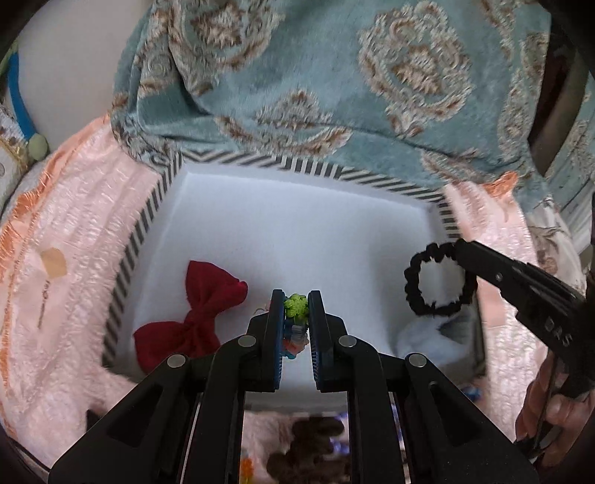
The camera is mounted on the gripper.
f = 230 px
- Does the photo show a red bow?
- yes
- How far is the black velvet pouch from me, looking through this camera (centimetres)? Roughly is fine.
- I can't spot any black velvet pouch.
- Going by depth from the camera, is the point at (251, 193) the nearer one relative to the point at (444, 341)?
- no
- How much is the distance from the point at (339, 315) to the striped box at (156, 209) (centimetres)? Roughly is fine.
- It's about 19 centimeters.
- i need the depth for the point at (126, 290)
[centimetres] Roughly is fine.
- It's about 15 centimeters away.
